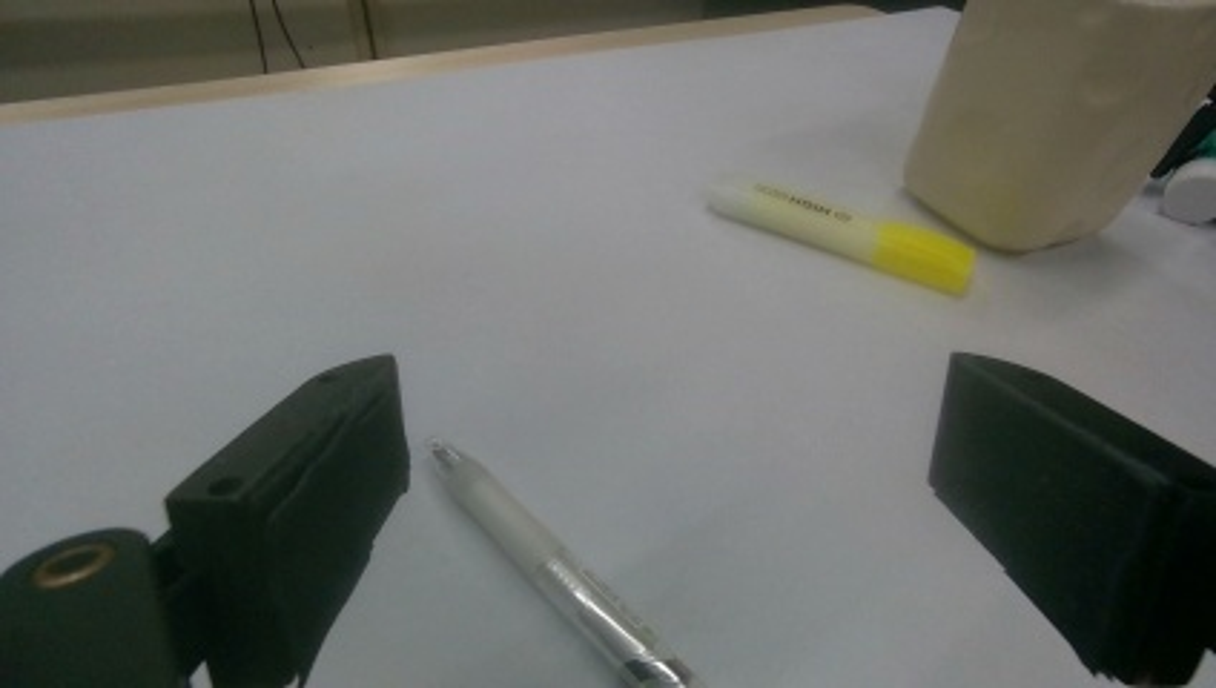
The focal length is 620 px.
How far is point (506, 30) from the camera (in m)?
1.519
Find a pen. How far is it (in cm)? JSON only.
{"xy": [609, 629], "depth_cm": 15.3}
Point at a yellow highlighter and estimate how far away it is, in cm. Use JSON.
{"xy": [904, 250], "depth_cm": 26.6}
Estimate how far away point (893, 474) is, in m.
0.195
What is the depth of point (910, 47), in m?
0.508
